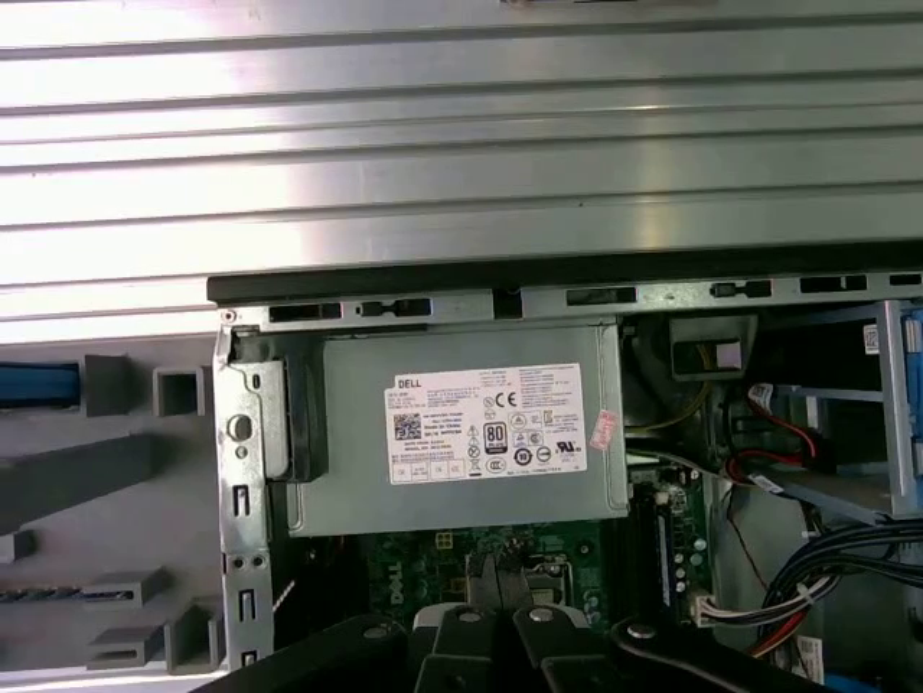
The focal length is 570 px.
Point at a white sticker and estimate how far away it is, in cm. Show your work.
Location: (495, 422)
Edge pixels: (386, 430), (583, 417)
Span in pixels = √((583 - 386)² + (430 - 417)²) = 197 px
True span ≈ 7.7 cm
Depth = focal length · true span / span in pixels = 570 · 7.7 / 197 = 22.3 cm
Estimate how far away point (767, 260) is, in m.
0.217
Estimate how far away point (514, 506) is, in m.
0.223
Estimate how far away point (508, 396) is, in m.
0.224
